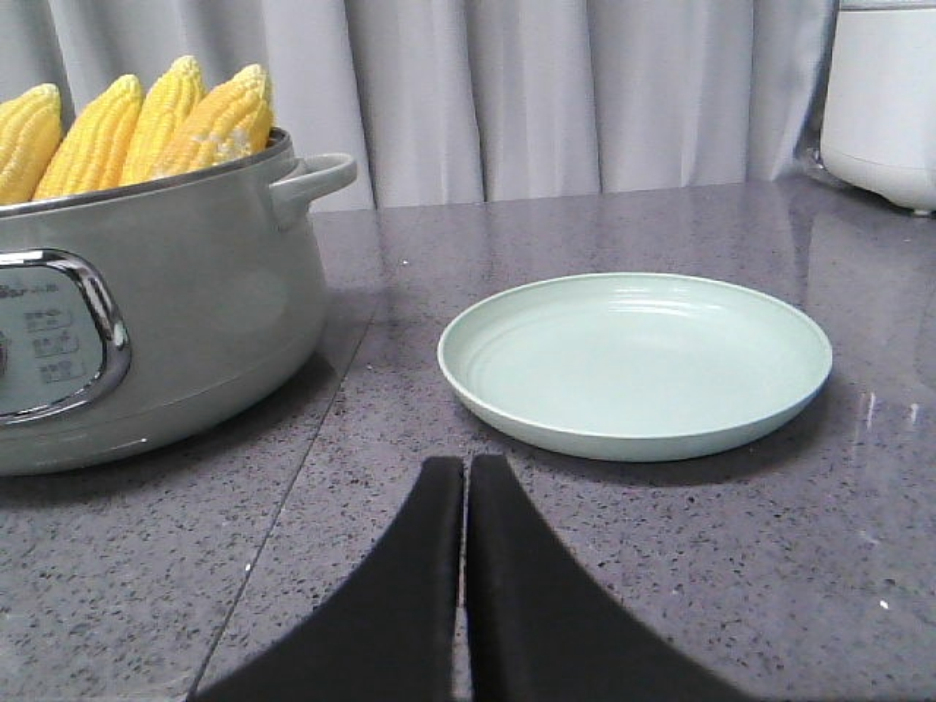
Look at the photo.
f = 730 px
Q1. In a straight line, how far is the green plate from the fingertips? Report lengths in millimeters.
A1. 300 millimeters

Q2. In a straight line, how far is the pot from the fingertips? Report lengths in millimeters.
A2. 246 millimeters

